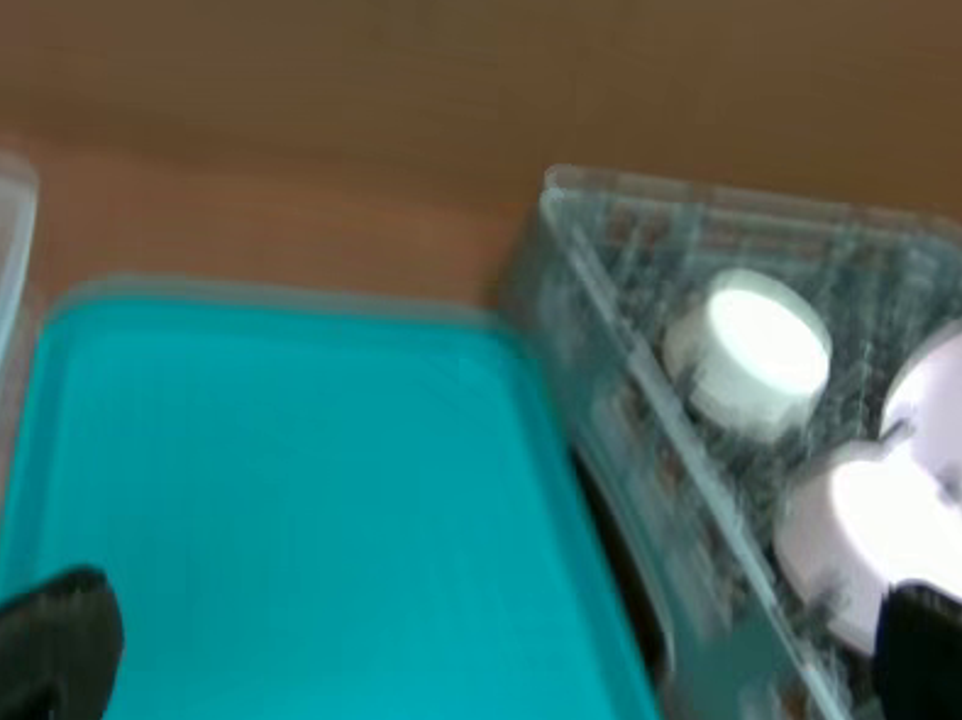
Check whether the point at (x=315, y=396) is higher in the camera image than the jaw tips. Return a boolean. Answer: true
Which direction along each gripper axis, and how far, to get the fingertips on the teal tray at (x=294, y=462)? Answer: 11.5 cm left, then 18.8 cm down, then 29.4 cm forward
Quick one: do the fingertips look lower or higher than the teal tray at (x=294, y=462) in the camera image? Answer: lower
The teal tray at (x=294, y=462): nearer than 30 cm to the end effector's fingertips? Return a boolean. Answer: false
